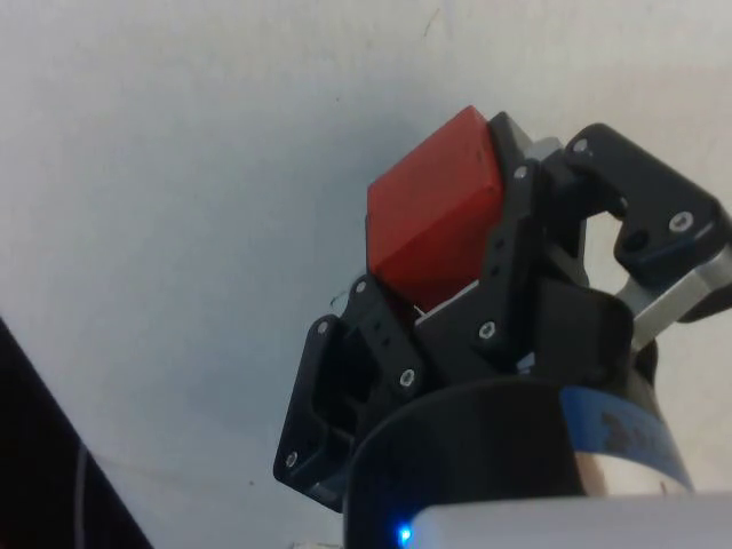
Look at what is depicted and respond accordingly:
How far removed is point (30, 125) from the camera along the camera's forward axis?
366 millimetres

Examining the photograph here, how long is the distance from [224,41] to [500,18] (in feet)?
0.418

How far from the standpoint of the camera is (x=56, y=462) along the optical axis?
56.3 cm

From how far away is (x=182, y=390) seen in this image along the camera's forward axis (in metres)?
0.495

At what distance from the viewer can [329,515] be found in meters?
0.581

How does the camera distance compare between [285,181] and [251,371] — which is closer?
[285,181]

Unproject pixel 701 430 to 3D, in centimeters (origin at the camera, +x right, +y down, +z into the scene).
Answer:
(22.6, 9.8, 47.6)

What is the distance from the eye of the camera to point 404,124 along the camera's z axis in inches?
13.73

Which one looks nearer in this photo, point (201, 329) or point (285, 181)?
point (285, 181)

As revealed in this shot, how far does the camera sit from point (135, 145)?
369 mm

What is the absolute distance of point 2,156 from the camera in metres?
0.380

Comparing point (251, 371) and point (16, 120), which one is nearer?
point (16, 120)

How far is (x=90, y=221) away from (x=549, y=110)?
0.854 feet

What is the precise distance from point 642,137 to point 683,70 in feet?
0.118

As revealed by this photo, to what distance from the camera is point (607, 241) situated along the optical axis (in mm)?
384

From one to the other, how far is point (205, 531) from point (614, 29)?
511 mm

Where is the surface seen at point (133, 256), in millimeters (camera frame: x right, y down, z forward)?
(-141, -18, 418)
